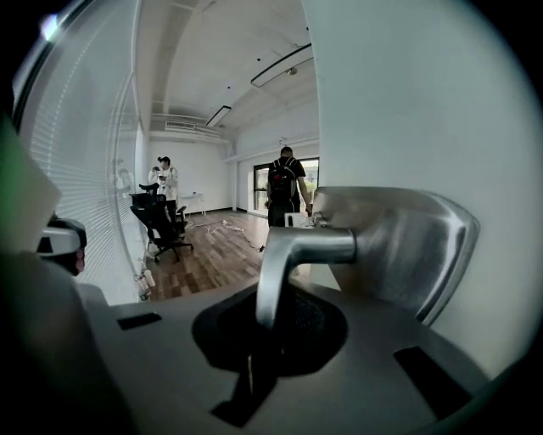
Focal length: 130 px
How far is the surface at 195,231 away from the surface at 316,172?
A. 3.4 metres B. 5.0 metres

A

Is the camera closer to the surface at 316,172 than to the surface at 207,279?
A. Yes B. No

B

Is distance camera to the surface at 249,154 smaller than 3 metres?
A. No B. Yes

A

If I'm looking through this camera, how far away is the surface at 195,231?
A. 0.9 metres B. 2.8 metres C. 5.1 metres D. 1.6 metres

B

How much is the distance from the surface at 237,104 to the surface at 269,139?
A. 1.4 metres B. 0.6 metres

A

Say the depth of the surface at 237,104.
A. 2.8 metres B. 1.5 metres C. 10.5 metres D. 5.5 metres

A

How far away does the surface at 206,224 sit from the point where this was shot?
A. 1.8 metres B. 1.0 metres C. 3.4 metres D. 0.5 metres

C

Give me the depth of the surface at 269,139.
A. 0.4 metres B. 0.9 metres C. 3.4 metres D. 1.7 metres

C

